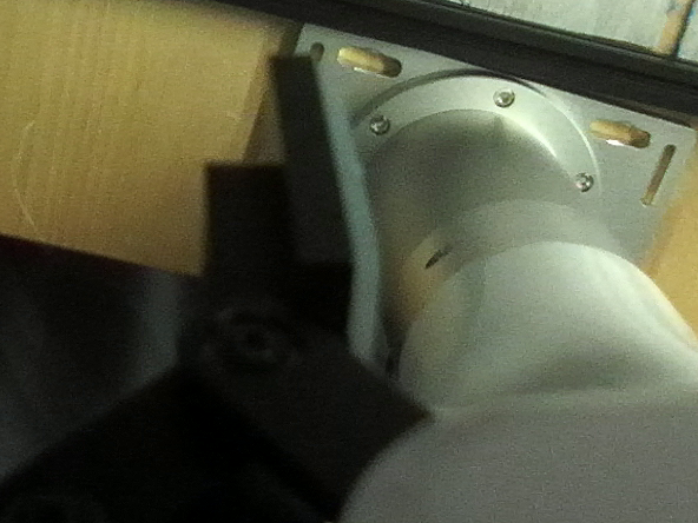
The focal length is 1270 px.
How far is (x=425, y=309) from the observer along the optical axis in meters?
0.454

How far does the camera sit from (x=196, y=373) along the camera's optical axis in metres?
0.104

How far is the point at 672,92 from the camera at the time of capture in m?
0.581

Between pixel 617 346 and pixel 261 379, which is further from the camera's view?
pixel 617 346

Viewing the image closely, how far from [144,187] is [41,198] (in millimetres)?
49

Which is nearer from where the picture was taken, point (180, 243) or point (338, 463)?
point (338, 463)

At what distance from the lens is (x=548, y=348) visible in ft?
1.260

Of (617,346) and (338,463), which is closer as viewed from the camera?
(338,463)

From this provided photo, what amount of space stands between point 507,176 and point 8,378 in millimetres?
511

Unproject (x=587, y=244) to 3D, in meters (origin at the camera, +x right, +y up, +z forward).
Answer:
(0.074, 0.006, 0.418)

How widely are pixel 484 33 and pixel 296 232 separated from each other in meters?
0.466

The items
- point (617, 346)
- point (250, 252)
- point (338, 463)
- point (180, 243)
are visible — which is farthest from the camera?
point (180, 243)

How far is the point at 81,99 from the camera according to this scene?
56.6cm

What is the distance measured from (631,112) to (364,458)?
51.6 cm

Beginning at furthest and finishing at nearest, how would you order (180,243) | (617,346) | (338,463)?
(180,243) > (617,346) > (338,463)

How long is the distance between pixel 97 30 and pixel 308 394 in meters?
0.476

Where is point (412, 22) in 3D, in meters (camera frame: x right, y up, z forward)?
(0.027, 0.104, 0.556)

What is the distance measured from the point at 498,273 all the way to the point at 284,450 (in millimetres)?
329

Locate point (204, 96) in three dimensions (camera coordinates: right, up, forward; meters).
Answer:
(-0.065, 0.075, 0.571)

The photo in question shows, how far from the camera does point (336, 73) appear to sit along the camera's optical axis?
57.0cm

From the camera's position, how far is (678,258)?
633 mm

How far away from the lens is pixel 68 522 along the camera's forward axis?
95mm

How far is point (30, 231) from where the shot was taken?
591 mm
